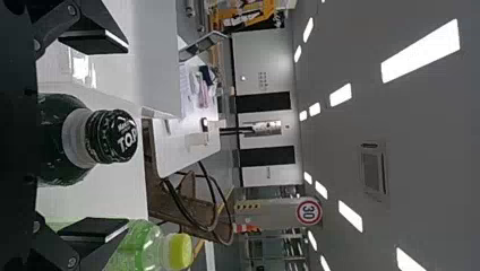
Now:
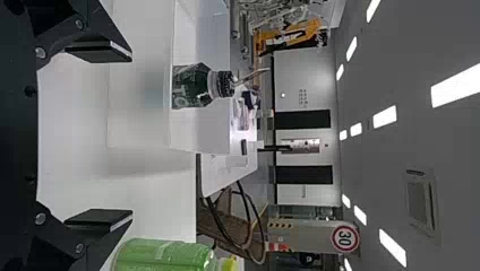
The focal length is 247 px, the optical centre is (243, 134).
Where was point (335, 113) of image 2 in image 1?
[295, 94]
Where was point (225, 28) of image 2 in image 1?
out of view
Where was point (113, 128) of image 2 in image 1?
out of view
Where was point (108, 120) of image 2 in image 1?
out of view
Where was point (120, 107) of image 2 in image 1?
out of view
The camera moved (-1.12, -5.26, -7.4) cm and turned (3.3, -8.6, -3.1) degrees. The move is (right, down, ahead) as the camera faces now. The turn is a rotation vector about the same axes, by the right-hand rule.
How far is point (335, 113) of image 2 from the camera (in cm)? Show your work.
In image 1: (295, 94)
Lens distortion: small
Without the rotation = (295, 94) rotated by (-3.3, 8.6, 3.1) degrees = (337, 111)
Parallax in x = 337 − 335 = 2 px, too small to triangulate
Depth ≈ 723.7 cm
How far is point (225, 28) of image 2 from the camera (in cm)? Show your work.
In image 1: out of view, so can't triangulate
Depth ≈ 55.6 cm
